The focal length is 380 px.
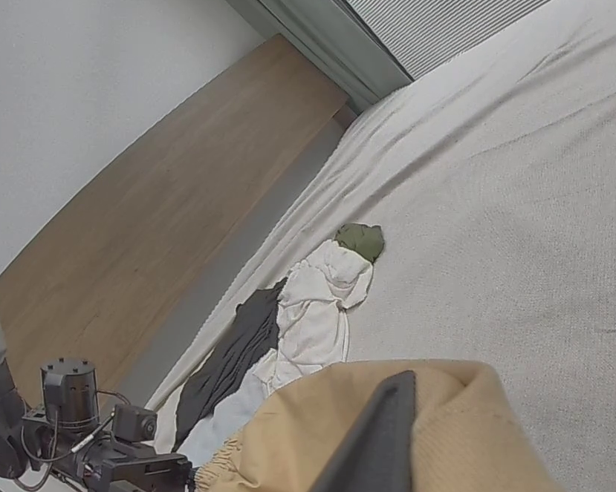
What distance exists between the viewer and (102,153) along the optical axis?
3.625ft

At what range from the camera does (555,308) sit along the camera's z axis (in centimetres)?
26.2

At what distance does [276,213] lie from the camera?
1276 mm

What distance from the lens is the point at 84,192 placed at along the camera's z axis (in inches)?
40.25

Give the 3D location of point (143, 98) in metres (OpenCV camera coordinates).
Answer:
(-0.553, -0.452, 1.194)

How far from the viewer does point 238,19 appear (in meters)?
1.420

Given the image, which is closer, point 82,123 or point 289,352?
point 289,352

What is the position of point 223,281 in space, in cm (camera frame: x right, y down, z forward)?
(-24.7, 10.5, 115.7)

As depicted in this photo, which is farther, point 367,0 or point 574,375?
point 367,0

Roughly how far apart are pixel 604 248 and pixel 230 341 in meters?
0.624

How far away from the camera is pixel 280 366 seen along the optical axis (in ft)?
1.758

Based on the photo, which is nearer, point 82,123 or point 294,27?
point 82,123

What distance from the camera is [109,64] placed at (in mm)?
1149

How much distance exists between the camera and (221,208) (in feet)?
3.879

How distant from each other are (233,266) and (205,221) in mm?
155

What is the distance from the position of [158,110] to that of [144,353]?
73.4 cm

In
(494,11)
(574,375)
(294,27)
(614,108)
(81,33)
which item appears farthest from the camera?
(294,27)

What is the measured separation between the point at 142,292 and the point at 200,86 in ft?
2.353

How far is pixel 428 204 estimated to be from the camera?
54.8 centimetres

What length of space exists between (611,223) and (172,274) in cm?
103.9

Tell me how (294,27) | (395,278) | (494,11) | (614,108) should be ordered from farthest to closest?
(294,27) → (494,11) → (395,278) → (614,108)

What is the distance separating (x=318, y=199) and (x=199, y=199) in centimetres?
36.4

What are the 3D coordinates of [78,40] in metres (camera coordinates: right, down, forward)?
(-0.786, -0.615, 1.102)
